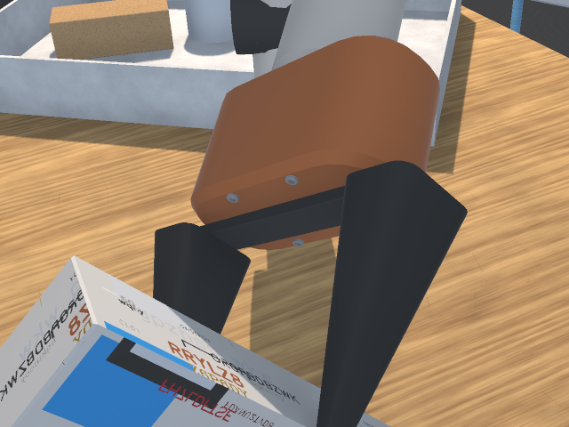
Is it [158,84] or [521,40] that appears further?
[521,40]

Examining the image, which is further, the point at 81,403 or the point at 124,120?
the point at 124,120

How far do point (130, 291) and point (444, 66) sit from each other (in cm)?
74.3

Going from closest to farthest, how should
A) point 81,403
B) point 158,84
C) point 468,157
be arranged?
1. point 81,403
2. point 468,157
3. point 158,84

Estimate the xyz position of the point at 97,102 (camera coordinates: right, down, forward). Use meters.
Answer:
(-0.222, -0.131, 0.947)

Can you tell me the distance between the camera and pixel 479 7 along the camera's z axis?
9.725 feet

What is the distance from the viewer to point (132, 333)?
213mm

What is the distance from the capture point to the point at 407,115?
29.6 cm

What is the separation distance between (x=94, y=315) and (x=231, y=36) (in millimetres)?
971

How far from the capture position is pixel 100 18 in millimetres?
1079

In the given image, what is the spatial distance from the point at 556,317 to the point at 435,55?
51.0cm

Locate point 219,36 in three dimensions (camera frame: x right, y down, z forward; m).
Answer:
(-0.092, -0.249, 1.127)

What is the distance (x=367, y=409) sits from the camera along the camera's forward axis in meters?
0.57

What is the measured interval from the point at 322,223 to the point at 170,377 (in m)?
0.11

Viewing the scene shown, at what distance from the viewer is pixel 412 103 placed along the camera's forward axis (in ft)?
0.98

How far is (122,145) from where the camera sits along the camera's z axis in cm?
90.6

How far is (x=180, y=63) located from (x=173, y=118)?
6.81 inches

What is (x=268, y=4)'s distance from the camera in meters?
0.65

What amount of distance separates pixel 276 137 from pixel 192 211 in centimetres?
48.8

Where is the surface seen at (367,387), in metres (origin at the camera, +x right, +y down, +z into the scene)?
(0.026, 0.055, 0.254)

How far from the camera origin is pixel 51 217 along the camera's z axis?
79.3cm

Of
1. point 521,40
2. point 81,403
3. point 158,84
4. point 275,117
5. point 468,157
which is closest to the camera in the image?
point 81,403

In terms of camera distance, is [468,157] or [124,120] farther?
[124,120]
